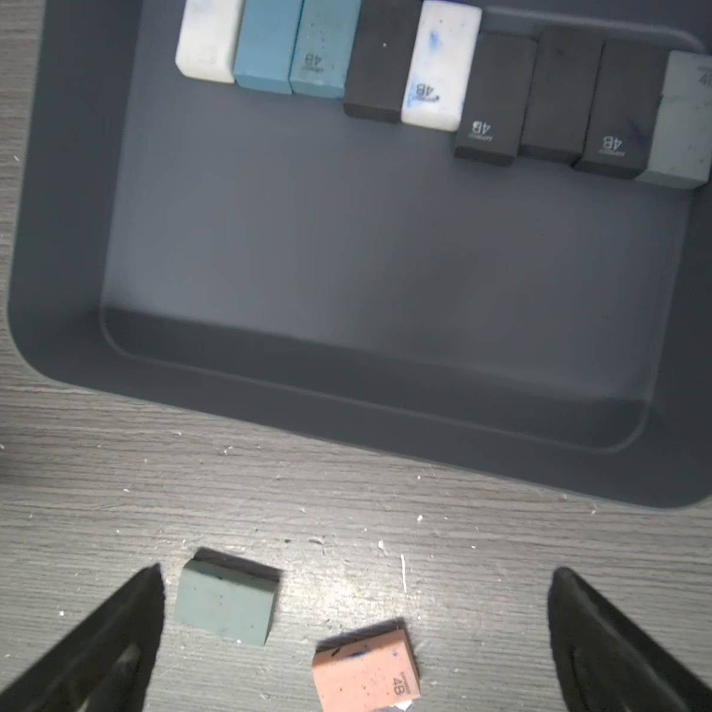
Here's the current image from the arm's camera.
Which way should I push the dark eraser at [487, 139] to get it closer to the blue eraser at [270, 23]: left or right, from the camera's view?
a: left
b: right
a: left
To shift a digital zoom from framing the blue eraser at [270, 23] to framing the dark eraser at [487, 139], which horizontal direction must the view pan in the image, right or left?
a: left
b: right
b: right
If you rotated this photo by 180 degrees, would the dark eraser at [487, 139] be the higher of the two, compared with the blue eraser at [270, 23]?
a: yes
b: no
a: yes
